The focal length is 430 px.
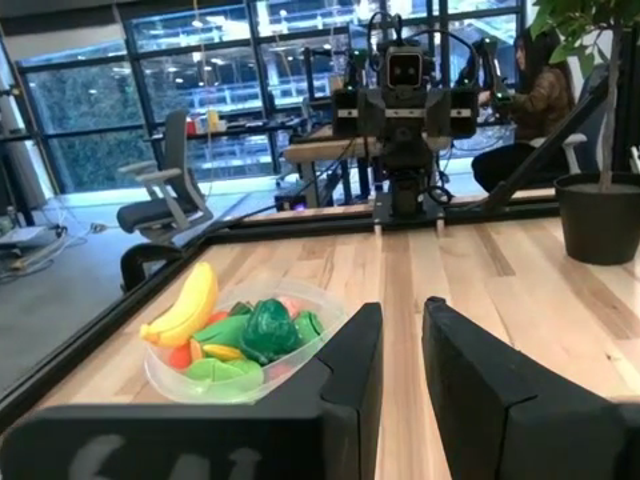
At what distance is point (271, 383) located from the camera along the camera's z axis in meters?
0.337

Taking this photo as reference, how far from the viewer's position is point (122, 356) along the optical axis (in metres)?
0.483

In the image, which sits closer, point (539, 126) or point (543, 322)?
point (543, 322)

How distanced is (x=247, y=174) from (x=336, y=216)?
12.710 feet

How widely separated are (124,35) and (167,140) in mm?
2282

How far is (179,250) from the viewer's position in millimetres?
708

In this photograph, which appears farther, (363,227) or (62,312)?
(62,312)

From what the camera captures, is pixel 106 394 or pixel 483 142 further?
pixel 483 142

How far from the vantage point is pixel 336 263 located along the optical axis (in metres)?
0.651

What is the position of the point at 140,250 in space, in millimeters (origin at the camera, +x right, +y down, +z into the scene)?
(-278, 16, 700)

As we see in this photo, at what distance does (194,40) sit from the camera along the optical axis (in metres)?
4.391

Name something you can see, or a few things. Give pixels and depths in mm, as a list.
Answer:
- yellow banana (182, 306): 413 mm

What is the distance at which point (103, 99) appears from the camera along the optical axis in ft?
15.327

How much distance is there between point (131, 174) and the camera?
3037 millimetres

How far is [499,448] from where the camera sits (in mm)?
59

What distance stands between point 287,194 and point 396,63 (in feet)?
7.375

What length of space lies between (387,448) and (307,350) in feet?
0.321

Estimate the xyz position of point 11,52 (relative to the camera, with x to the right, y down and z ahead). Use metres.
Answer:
(-3.092, -1.886, 4.640)
